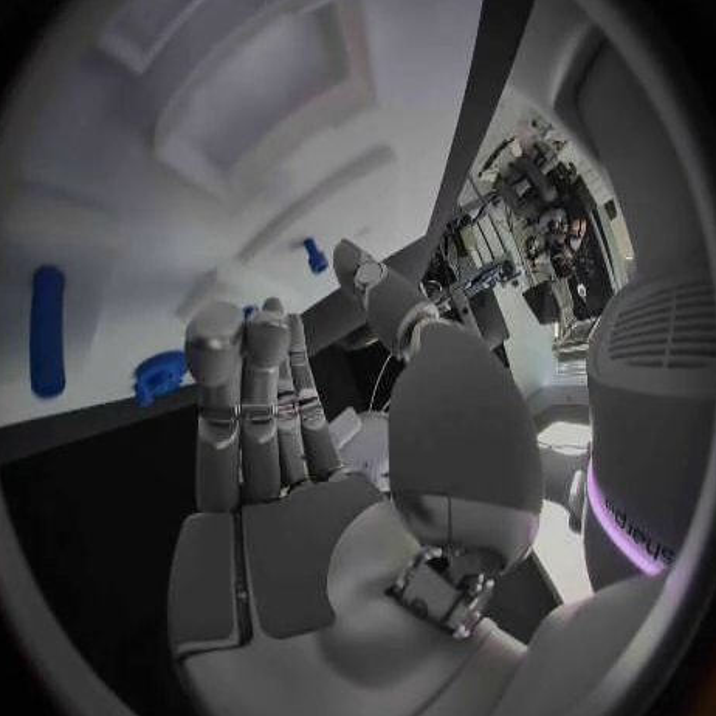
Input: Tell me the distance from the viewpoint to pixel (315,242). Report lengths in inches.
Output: 5.6 inches.
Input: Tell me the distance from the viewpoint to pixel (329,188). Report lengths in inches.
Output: 4.1 inches.
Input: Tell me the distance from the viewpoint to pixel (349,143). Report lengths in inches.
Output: 3.3 inches.
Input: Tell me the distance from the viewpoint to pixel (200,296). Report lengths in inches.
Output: 4.8 inches.
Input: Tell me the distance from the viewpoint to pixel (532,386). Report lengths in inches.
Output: 122.4 inches.
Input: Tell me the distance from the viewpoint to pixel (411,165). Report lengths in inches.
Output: 4.7 inches.
